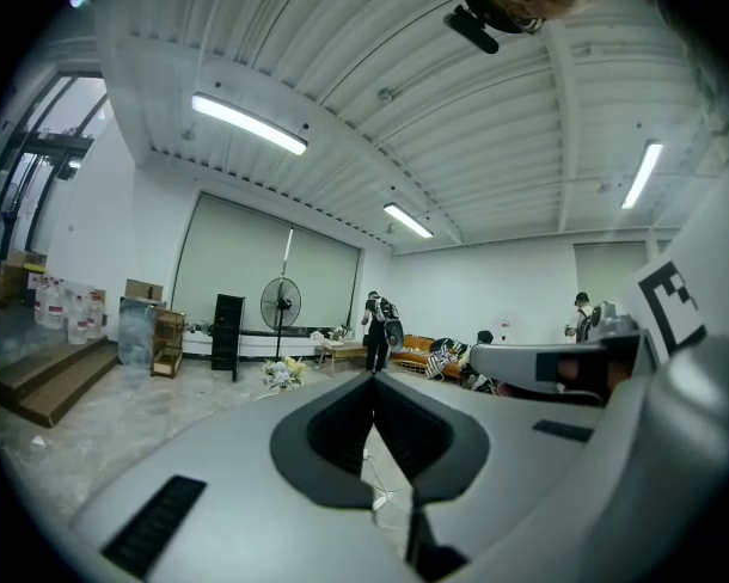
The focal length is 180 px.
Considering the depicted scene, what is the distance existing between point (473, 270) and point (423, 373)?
2.186 m

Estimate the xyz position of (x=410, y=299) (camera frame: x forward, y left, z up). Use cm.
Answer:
(415.1, -108.1, -18.6)

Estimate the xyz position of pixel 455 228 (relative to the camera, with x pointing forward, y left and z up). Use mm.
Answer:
(3006, -1693, 1155)

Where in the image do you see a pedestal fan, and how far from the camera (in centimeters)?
(282, 307), 247.2 centimeters

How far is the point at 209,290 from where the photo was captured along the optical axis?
7.422ft

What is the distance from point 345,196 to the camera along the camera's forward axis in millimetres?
2654

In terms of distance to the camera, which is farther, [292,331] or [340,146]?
[292,331]

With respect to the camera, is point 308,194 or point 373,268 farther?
point 373,268

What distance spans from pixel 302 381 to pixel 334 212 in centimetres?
292.3

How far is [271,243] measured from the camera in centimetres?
292.0

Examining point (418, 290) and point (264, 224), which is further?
point (418, 290)

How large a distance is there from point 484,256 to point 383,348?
2.574 meters

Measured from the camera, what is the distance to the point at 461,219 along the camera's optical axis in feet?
9.068

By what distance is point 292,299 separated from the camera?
251.7cm

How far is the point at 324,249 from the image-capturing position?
3646 millimetres

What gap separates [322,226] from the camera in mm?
3309

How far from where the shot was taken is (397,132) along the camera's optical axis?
1382 mm

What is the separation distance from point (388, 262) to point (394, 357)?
2402mm
